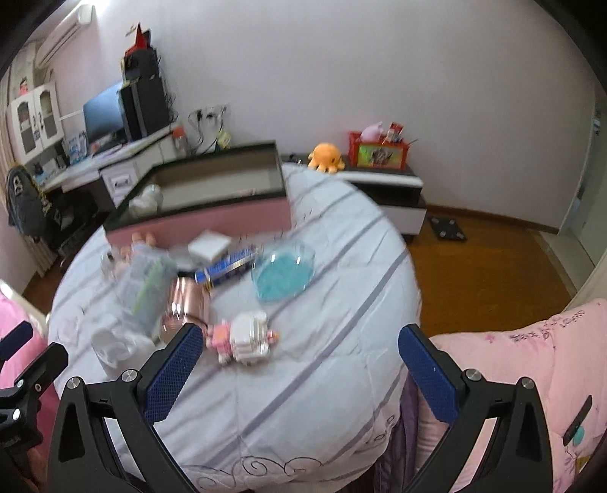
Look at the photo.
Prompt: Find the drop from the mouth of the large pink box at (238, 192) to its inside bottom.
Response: Around 2.0 inches

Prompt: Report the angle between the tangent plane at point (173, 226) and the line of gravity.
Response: Around 3°

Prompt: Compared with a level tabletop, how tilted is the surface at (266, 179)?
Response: Around 2°

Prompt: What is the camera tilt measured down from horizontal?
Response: Around 41°

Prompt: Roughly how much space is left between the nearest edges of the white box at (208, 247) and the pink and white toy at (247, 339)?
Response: Around 3.4 inches

